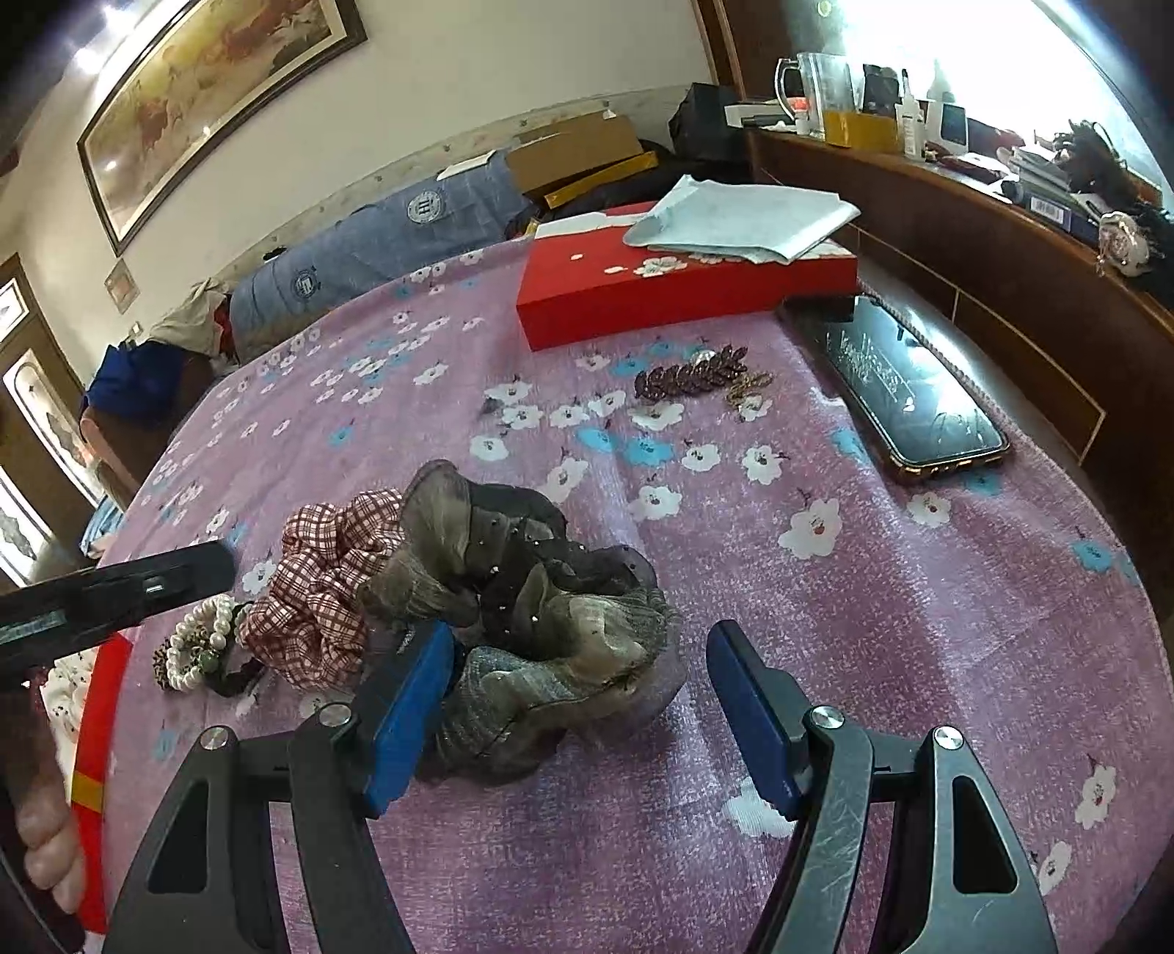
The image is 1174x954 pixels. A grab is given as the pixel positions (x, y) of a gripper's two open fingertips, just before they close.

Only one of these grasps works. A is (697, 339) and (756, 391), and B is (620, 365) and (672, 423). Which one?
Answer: B

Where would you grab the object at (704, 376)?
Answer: [[623, 379], [691, 407]]

